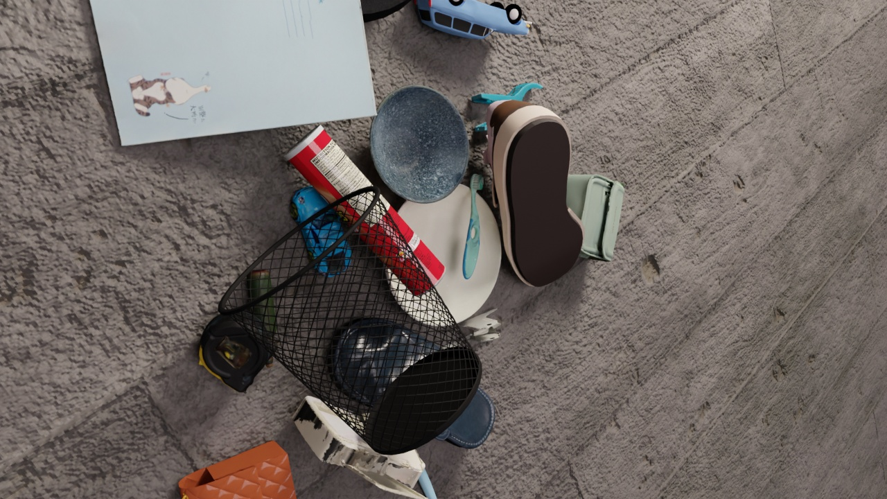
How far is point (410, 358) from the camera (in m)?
0.735
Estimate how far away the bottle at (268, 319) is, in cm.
68.2
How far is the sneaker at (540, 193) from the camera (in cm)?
85.3
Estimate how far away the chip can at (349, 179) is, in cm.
70.4
